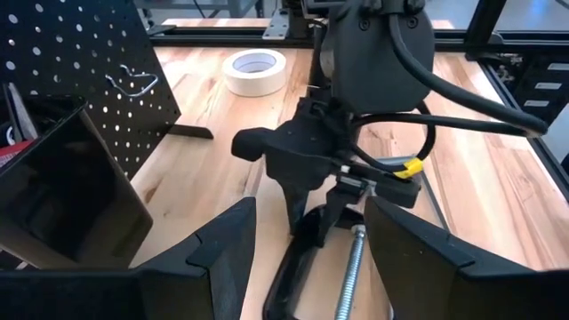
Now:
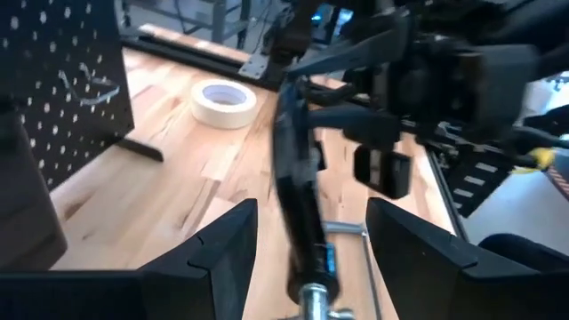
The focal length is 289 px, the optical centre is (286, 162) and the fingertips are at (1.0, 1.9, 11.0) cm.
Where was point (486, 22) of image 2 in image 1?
out of view
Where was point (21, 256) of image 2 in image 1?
[125, 236]
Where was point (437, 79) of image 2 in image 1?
out of view
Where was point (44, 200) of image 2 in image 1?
[127, 188]
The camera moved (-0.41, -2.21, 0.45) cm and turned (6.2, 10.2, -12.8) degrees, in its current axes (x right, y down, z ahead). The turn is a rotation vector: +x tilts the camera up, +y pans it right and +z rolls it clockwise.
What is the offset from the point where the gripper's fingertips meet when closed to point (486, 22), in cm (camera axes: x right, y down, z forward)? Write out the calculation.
Match in image 1: out of view, so can't triangulate
Depth by eye ≈ 22.0 cm
Right of the camera ≈ 15.5 cm
Down from the camera ≈ -10.8 cm
From the fingertips = (right, down, depth) - fingertips = (15.5, -10.8, 22.0) - (1.0, 1.9, 11.0) = (14.5, -12.7, 11.0) cm
Would the fingertips close on that exact spot? no
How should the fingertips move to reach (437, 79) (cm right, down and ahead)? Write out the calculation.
Match in image 1: out of view, so can't triangulate
Depth by eye ≈ 20.2 cm
Right of the camera ≈ 10.7 cm
Down from the camera ≈ -5.9 cm
From the fingertips = (right, down, depth) - fingertips = (10.7, -5.9, 20.2) - (1.0, 1.9, 11.0) = (9.7, -7.8, 9.2) cm
Would the fingertips close on that exact spot? no
